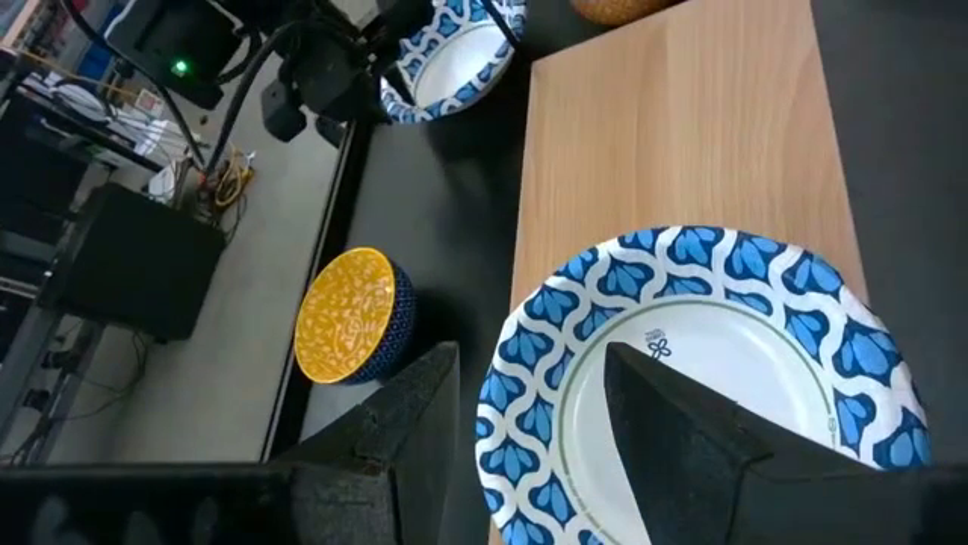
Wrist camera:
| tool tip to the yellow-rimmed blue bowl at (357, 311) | 39.0 centimetres |
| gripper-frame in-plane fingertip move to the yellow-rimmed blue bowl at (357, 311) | 13.8 centimetres to the left; 13.7 centimetres down |
